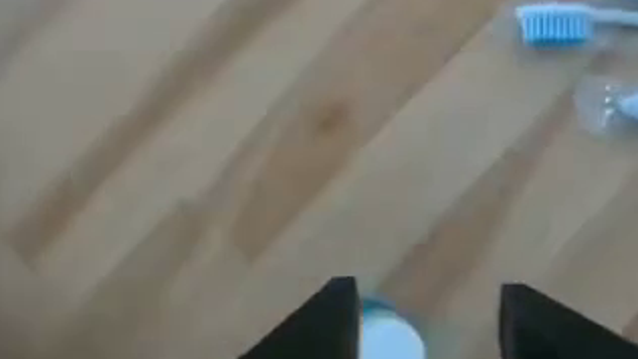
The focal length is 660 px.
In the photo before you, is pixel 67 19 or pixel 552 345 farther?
pixel 67 19

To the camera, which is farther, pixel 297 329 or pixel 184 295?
pixel 184 295

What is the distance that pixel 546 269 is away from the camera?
1.049 ft

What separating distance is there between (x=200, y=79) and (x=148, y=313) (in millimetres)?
115

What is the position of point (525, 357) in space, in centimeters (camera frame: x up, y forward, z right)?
(-2.5, 9.0, 2.9)

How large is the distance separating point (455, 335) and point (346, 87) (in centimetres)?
13.4

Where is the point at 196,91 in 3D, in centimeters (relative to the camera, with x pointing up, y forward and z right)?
(4.2, 31.9, -5.8)

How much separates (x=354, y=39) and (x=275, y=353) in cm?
25.8

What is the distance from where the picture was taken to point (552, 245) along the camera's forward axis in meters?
0.320

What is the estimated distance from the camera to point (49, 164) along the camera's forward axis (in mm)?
318

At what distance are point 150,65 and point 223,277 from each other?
10.7 centimetres

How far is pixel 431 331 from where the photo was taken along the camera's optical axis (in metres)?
0.319

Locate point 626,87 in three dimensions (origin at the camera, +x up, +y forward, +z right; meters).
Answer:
(0.046, 0.315, 0.154)

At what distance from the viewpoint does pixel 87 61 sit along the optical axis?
1.043 ft

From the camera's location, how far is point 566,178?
0.319m

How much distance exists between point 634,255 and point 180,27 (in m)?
0.252

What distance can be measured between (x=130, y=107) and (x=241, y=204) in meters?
0.070

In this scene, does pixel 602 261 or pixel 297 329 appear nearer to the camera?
pixel 297 329

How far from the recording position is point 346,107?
12.57 inches

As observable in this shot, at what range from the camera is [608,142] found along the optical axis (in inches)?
12.52

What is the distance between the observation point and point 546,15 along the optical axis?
313 millimetres
